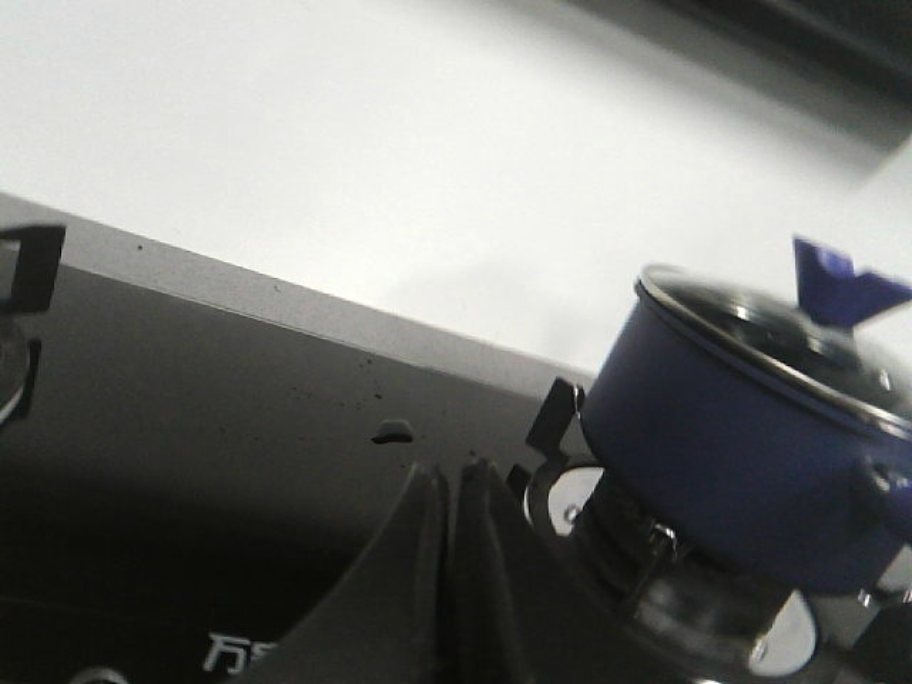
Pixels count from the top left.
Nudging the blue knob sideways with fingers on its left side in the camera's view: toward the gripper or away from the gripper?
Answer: Away from the gripper.
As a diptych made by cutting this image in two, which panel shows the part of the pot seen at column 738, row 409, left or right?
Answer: Right.
